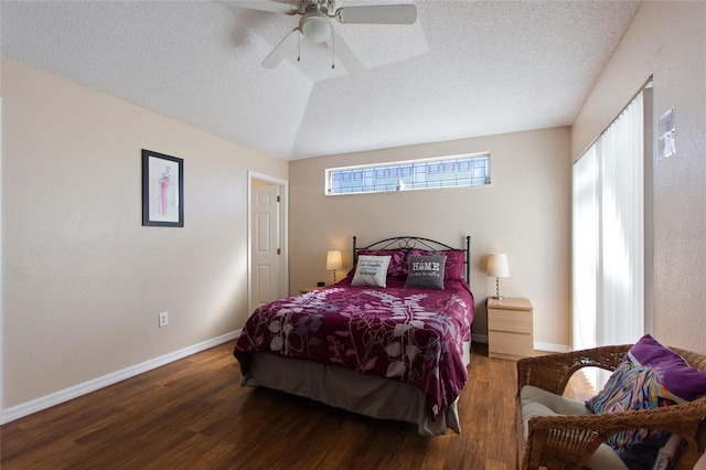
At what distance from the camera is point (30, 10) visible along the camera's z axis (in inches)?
73.5

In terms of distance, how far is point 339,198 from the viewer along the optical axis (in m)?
4.47

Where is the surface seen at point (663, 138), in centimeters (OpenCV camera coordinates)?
(140, -43, 136)

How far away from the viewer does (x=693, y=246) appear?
1.15m

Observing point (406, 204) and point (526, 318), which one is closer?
point (526, 318)

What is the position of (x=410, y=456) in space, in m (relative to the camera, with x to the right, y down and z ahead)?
(0.33, 1.26, 1.71)

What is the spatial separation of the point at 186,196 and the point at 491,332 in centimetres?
359

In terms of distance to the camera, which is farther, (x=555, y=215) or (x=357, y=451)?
(x=555, y=215)

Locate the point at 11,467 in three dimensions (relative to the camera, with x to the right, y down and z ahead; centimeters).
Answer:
(-187, 127, 165)

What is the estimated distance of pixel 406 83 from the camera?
273 centimetres

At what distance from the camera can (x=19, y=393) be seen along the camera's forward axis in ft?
6.96

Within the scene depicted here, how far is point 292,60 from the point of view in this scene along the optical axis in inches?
103

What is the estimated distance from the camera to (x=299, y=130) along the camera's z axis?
380 centimetres

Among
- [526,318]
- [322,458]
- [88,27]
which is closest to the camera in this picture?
[322,458]

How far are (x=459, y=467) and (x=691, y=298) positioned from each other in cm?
133

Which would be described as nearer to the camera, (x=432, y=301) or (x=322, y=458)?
(x=322, y=458)

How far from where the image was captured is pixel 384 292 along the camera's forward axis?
10.0 ft

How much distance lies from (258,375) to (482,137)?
3561 millimetres

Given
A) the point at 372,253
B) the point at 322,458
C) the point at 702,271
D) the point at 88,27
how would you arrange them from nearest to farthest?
1. the point at 702,271
2. the point at 322,458
3. the point at 88,27
4. the point at 372,253

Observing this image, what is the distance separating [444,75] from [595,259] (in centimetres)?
194

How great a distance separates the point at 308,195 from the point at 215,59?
241 cm

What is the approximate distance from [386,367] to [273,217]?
3.37 m

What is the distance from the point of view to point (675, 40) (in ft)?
4.27
